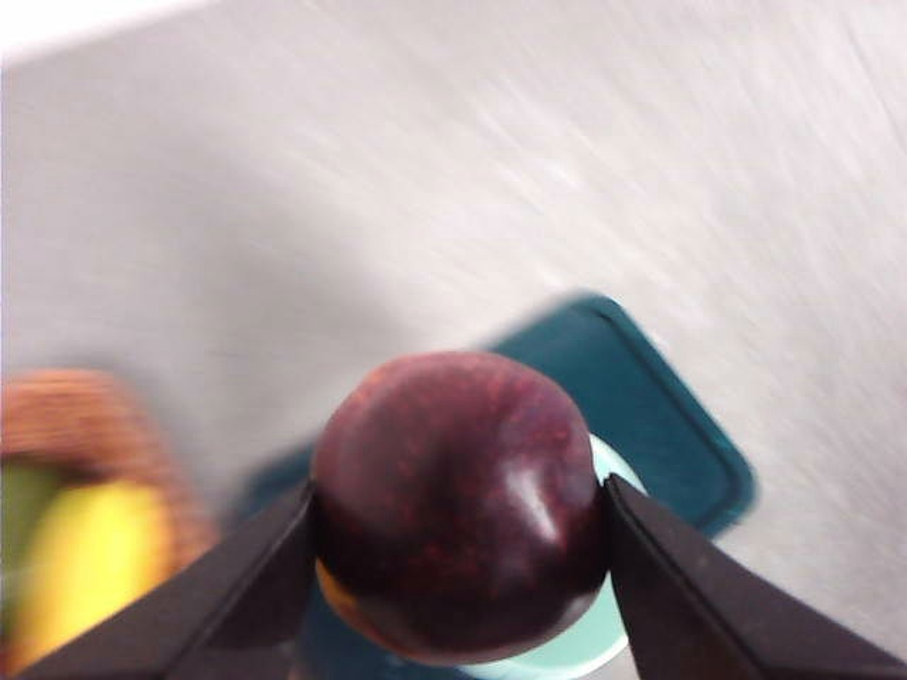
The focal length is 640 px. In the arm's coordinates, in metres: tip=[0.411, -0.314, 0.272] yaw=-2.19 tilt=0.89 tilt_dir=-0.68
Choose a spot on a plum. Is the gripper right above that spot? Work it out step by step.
Plum: pixel (457, 507)
Spot straight below the gripper: (469, 495)
Gap right in the picture ≈ -0.004 m
Gap up in the picture ≈ -0.009 m
Picture right, in the arm's axes = (cos(yaw), sin(yaw)) = (cos(-2.19), sin(-2.19)) = (-0.580, -0.814)
Picture up, in the arm's axes = (-sin(yaw), cos(yaw)) = (0.814, -0.580)
Move = gap right × picture right + gap up × picture up = -0.004 × (-0.580, -0.814) + (-0.009) × (0.814, -0.580) = (-0.005, 0.008) m
Goal = tip + move = (0.411, -0.314) + (-0.005, 0.008) = (0.406, -0.306) m
Length of the move = √((-0.005)² + 0.008²) = 0.009 m
Lined up (within 0.02 m)? 0.009 < 0.02, so yes
